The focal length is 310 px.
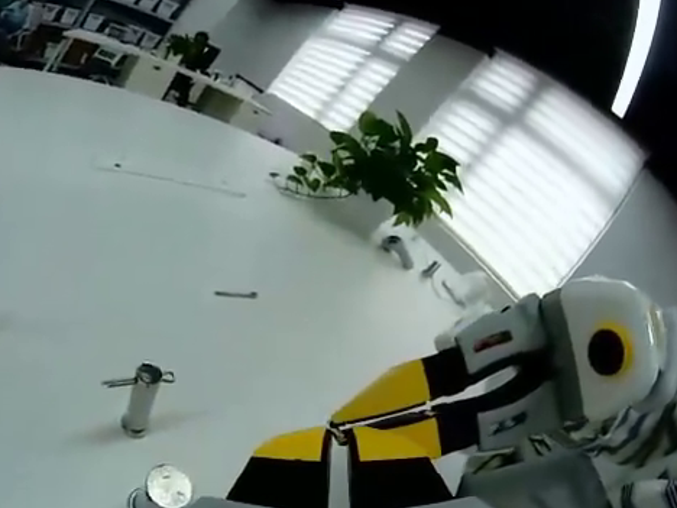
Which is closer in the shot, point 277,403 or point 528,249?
point 277,403

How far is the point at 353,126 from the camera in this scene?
2.987m

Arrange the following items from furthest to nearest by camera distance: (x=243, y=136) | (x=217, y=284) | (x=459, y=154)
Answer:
(x=459, y=154)
(x=243, y=136)
(x=217, y=284)

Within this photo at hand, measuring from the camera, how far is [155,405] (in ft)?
0.511

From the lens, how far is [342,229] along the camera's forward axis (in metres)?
0.805

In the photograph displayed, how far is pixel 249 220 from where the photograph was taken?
1.585ft

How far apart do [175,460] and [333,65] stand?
13.014 feet

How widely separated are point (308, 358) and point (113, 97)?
2.664 ft

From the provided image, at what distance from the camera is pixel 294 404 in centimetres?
23.8

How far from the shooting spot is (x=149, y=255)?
265 millimetres

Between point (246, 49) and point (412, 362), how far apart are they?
556.1cm

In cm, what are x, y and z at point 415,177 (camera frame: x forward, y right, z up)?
(80.7, 21.1, 21.4)

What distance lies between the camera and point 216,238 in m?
0.372

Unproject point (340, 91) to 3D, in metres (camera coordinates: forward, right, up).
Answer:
(3.155, 0.031, 1.862)

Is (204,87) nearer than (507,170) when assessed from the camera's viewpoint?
No

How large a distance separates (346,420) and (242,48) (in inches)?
224.92

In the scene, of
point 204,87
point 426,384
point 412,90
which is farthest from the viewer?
point 204,87

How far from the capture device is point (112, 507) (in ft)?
0.271

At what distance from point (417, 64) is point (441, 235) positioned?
1.819 metres

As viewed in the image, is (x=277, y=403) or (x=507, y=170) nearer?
(x=277, y=403)

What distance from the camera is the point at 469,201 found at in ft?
7.615

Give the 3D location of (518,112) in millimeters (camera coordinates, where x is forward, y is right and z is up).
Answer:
(2131, 1547, 1289)

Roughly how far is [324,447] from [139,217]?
0.328 metres
